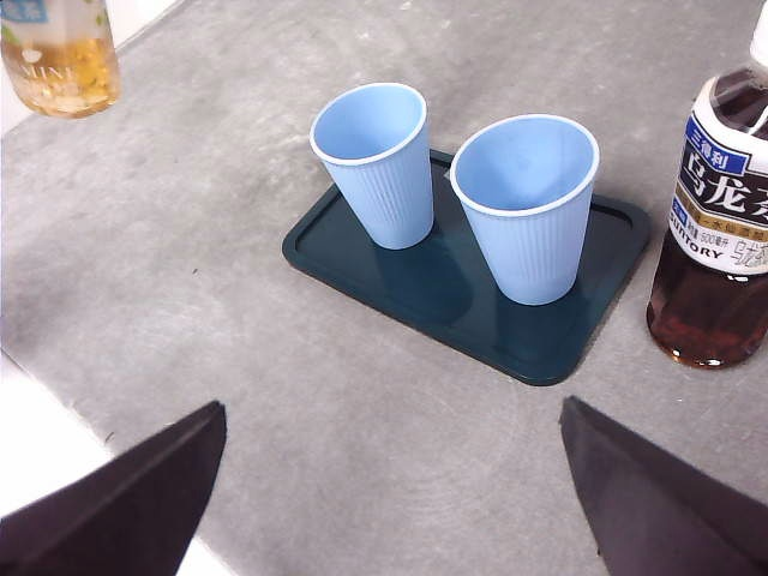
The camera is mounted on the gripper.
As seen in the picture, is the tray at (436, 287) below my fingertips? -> No
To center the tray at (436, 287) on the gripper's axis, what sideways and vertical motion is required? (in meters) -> Right: 0.032 metres, then down: 0.076 metres
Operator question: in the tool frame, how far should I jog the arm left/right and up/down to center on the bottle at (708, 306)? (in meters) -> Right: 0.163 metres, then down: 0.040 metres
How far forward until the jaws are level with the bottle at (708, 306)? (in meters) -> Around 0.155 metres
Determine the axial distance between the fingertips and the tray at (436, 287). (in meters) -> Around 0.275 metres
